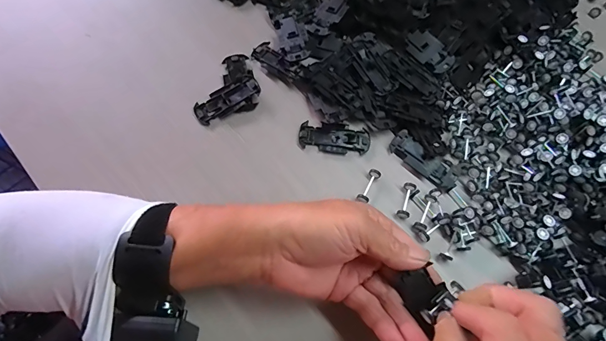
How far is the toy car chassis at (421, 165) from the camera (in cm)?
32.2
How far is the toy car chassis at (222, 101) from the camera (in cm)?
34.2
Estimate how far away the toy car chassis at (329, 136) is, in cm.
33.1
